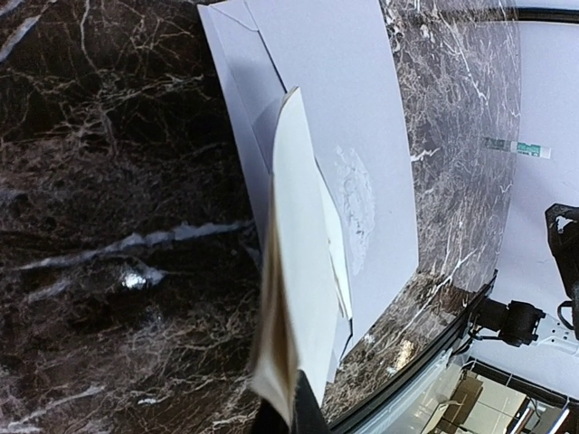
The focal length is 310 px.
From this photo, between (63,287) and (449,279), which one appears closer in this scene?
(63,287)

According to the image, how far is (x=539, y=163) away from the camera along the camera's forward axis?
59.7 cm

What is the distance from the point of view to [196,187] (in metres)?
0.107

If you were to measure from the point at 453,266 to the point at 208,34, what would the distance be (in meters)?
0.370

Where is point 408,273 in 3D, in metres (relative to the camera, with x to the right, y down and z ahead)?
(0.107, 0.047, 0.245)

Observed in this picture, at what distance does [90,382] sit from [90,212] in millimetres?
67

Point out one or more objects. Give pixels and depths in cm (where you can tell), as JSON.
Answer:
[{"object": "letter", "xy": [298, 288]}, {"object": "envelope", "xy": [344, 108], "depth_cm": 14.7}]

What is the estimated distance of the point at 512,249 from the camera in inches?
26.24

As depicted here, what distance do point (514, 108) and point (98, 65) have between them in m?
0.709

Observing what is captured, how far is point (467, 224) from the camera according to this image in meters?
0.349

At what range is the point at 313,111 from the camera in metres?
0.133

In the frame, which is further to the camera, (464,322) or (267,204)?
(464,322)

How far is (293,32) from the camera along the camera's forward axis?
0.379 feet

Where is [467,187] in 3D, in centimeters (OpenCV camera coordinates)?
(21.5, -3.6, 31.5)

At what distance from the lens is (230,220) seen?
0.394 feet

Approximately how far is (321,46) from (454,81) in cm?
18.9

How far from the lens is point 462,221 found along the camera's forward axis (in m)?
0.331

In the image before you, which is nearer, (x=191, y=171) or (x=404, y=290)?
(x=191, y=171)
